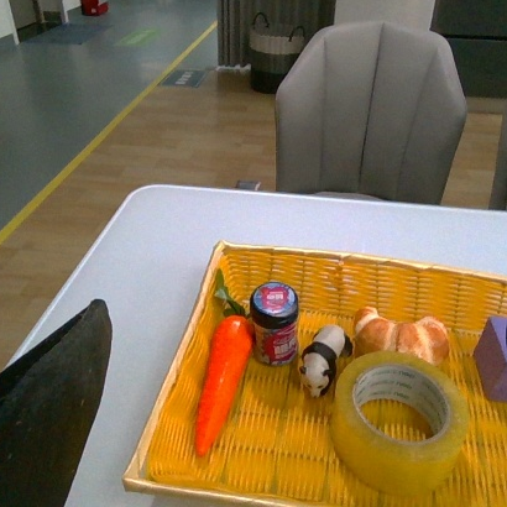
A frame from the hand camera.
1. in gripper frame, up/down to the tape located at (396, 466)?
Shift 0.287 m down to line up.
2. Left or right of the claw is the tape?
Hmm, right.
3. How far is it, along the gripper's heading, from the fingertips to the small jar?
About 0.292 m.
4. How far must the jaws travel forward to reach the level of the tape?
The tape is 0.154 m ahead.
